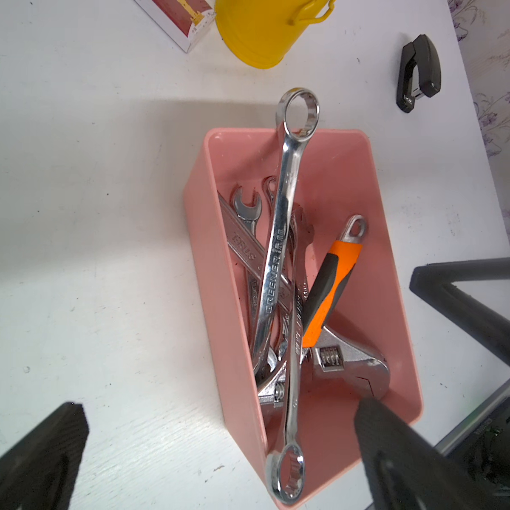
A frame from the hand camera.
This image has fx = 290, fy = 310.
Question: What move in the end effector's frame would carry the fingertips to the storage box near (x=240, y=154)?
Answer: right 13 mm, then up 49 mm, then forward 177 mm

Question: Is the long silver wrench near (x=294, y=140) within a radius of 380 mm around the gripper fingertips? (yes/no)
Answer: yes

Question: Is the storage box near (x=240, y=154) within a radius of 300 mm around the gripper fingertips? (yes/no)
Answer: yes

